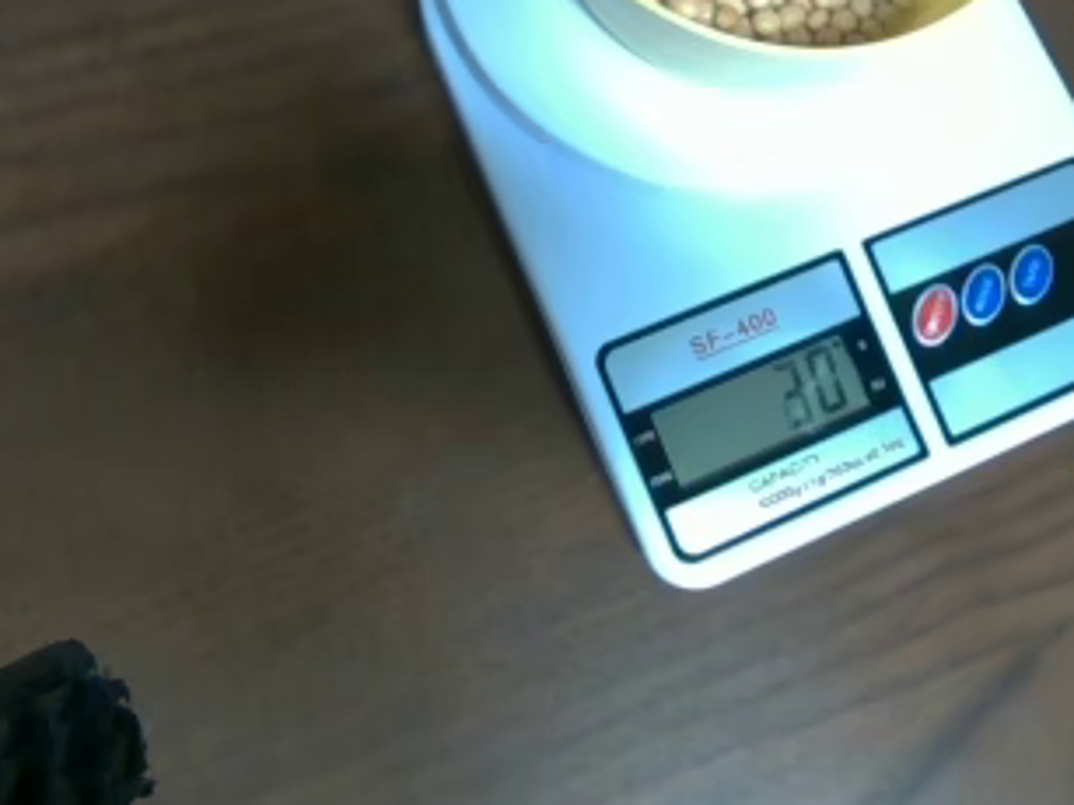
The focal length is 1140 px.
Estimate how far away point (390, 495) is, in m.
0.276
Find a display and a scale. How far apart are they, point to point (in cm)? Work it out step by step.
Display: pixel (799, 393), depth ~ 27.8 cm
Scale: pixel (841, 271), depth ~ 28.2 cm
Difference across the image ~ 3.2 cm
Depth difference = 28.2 - 27.8 = 0.4 cm
Straight-line distance = sqrt(difference across the image**2 + depth difference**2) = sqrt(3.2**2 + 0.4**2) = 3.2 cm
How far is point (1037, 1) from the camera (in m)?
0.335
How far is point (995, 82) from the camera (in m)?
0.299
